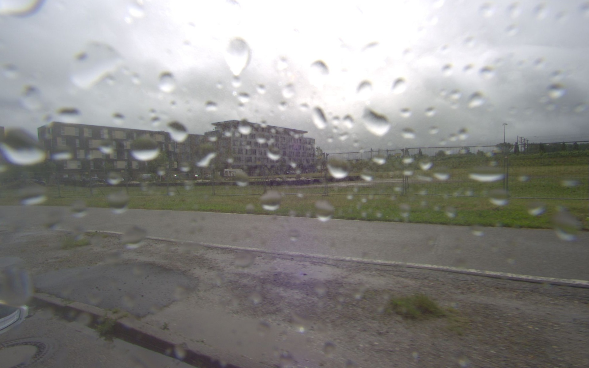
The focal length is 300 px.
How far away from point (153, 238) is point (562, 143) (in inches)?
504

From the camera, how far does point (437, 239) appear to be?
551 cm

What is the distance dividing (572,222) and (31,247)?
1125 centimetres

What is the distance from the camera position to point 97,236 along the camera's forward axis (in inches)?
289

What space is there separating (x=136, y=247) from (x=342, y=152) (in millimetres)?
9804

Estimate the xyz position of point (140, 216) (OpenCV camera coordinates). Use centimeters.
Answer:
(-508, 86, 992)

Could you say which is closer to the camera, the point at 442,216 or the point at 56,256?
the point at 56,256

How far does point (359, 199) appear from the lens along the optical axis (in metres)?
11.6

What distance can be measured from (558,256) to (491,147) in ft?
26.2

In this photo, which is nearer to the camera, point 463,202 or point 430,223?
point 430,223

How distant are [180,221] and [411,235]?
6189 mm

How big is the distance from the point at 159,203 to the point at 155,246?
7.17 m

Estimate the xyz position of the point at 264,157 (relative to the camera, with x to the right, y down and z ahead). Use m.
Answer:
(-1.58, -1.59, 15.52)

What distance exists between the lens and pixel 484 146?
11.1 m

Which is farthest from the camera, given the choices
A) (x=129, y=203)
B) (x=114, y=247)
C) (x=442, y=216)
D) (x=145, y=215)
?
(x=129, y=203)

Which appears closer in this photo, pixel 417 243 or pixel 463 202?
pixel 417 243

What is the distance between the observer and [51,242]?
697cm

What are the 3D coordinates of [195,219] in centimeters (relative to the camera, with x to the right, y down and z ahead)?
(-289, 84, 874)

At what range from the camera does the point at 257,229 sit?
7211mm

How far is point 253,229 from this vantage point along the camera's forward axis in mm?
7222

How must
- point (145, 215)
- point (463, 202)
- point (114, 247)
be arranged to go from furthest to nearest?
point (145, 215) → point (463, 202) → point (114, 247)

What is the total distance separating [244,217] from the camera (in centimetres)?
880

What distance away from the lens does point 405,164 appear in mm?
12739
